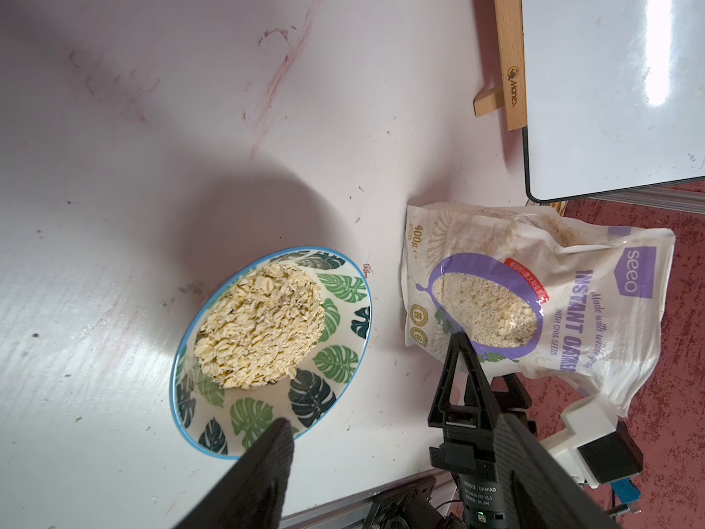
From the look of it, the bag @ (549, 286) is 0.231 m from the camera.
For the bag @ (549, 286), the width is 0.138 m.
